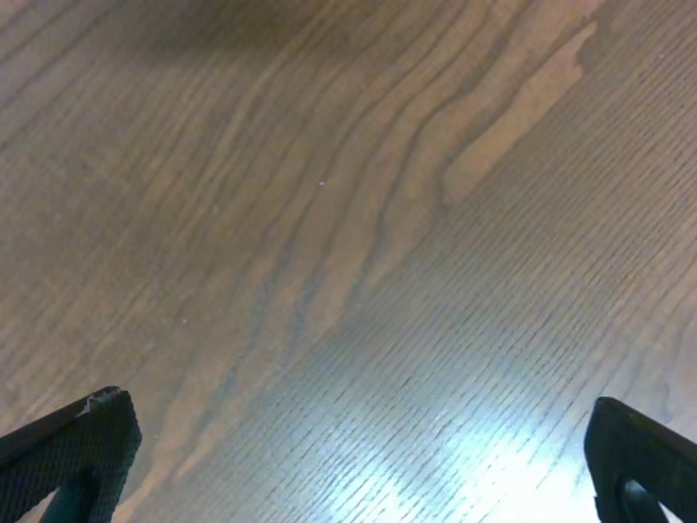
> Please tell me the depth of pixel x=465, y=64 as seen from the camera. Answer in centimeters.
Pixel x=465, y=64 sits about 25.3 centimeters away.
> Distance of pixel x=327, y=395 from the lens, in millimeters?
Roughly 271 millimeters from the viewpoint.
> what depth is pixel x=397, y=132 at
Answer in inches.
About 10.1 inches.
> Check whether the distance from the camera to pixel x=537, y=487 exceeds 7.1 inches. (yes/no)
Yes
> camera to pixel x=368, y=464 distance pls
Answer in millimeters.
275 millimeters, roughly.
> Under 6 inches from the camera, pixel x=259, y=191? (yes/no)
No
